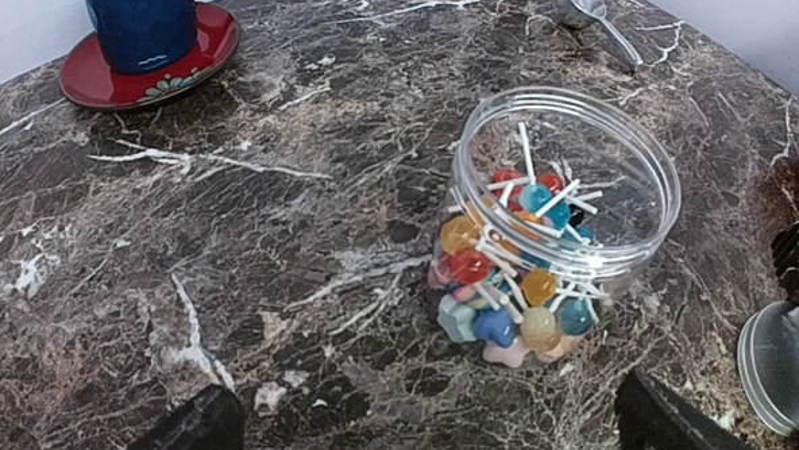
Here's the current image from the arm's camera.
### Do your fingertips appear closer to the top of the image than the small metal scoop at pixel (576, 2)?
no

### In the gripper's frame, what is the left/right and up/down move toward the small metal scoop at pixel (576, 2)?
right 148mm, up 66mm

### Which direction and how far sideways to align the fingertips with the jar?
right 62mm

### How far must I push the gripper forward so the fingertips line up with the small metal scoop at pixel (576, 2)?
382mm

